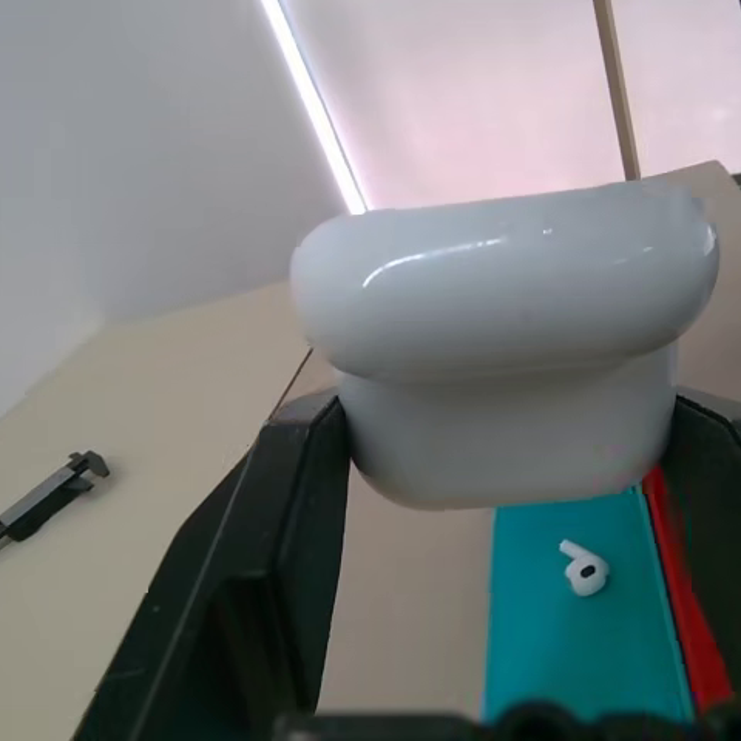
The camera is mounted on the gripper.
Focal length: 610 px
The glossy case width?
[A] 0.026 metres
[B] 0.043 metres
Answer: [B]
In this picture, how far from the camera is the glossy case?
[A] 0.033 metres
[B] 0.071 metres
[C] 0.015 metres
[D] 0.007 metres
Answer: [B]
